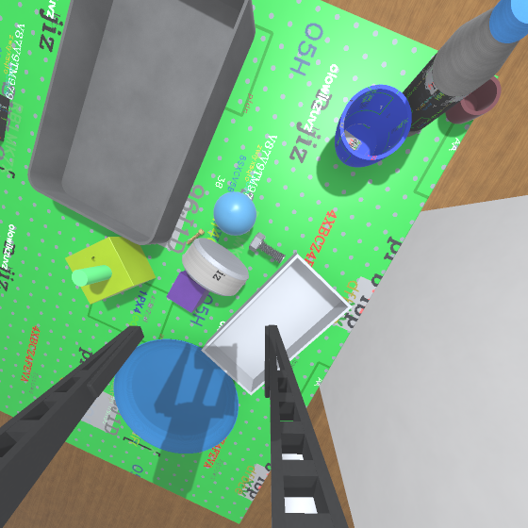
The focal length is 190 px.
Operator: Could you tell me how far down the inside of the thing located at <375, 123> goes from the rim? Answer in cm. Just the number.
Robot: 5
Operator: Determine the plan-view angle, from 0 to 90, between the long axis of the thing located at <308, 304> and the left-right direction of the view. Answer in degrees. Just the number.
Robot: 46
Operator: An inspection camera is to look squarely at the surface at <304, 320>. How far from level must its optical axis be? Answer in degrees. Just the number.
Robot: 90
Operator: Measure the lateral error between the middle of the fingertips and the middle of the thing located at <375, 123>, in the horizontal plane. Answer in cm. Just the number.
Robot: 21
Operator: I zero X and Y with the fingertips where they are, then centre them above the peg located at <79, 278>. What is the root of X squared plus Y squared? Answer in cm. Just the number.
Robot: 20
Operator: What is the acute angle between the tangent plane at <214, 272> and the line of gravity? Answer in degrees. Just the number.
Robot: 78
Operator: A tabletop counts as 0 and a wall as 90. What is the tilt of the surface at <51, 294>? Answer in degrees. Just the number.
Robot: 0
